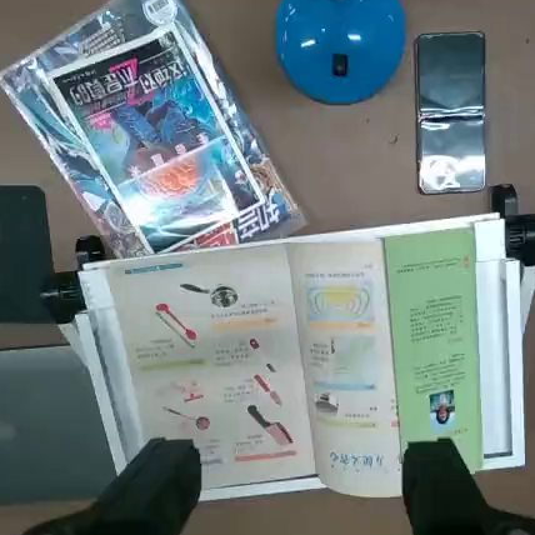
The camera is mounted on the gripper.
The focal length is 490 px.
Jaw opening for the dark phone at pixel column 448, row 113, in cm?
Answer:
Around 7.6 centimetres.
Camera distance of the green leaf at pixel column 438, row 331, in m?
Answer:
Around 0.436 metres.
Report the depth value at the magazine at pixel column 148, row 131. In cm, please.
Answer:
Around 51.1 centimetres.
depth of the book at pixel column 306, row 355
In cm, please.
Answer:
Around 45.3 centimetres.
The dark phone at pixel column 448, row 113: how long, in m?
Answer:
Around 0.168 metres.
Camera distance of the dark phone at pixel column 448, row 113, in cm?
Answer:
Around 52.9 centimetres.
